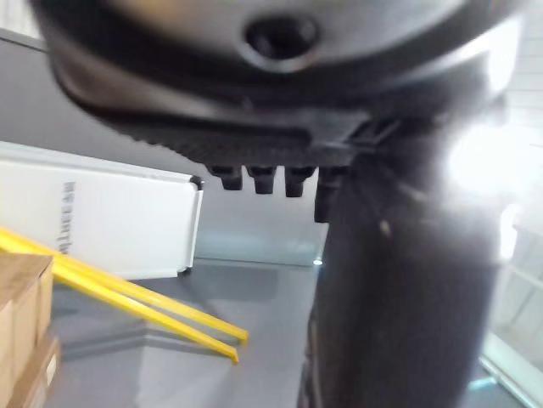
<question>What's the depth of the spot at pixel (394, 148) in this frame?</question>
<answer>around 0.05 m</answer>
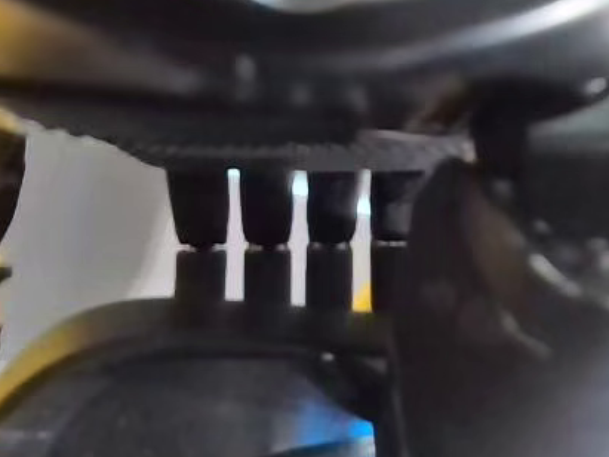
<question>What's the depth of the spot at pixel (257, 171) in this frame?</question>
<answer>around 0.09 m</answer>
